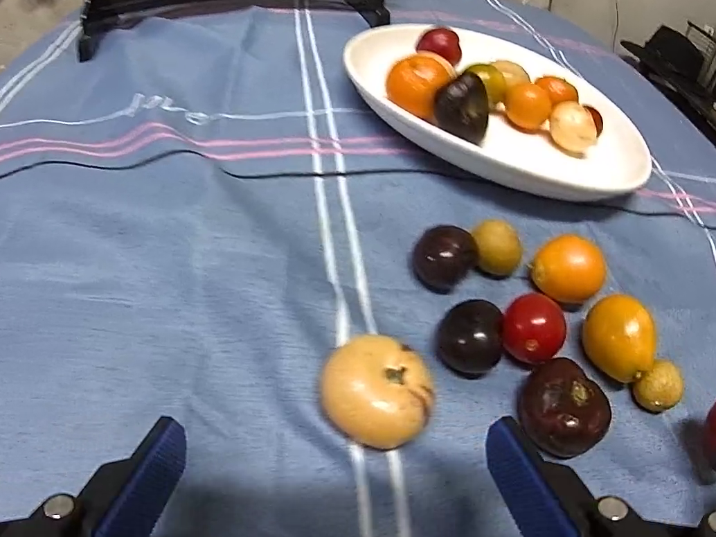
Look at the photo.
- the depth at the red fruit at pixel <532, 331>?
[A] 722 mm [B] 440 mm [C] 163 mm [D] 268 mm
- C
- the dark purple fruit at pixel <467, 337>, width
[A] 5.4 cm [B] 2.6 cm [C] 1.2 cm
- B
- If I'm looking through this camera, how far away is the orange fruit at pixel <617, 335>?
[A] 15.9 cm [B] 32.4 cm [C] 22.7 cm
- A
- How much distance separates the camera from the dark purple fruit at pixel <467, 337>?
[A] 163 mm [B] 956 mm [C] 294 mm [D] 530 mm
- A
